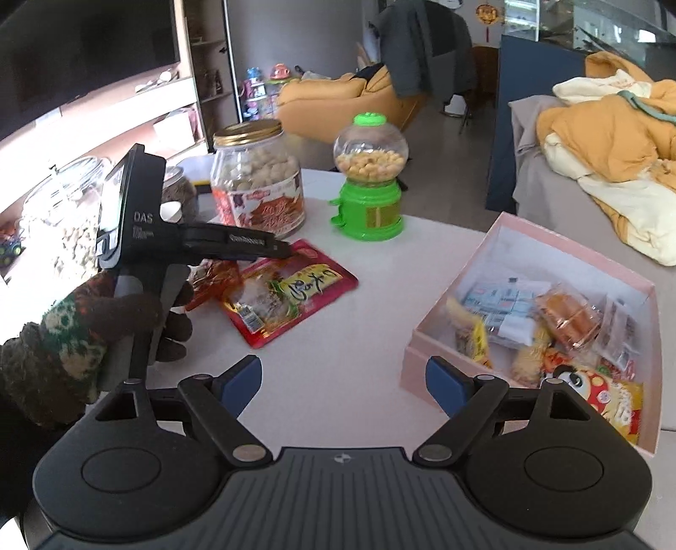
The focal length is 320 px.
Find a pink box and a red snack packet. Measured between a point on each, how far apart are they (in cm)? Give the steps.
Pink box: at (517, 247), depth ≈ 29.5 cm
Red snack packet: at (275, 295), depth ≈ 29.7 cm
Offset across the image ≈ 25.3 cm
Depth offset = 29.7 − 29.5 = 0.2 cm
Straight-line distance = √(offset across the image² + depth offset²) = √(25.3² + 0.2²) = 25.3 cm
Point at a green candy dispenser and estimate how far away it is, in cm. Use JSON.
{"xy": [369, 151], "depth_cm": 32.3}
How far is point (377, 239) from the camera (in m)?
0.379
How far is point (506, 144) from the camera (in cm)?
120.7
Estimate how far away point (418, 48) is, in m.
0.950
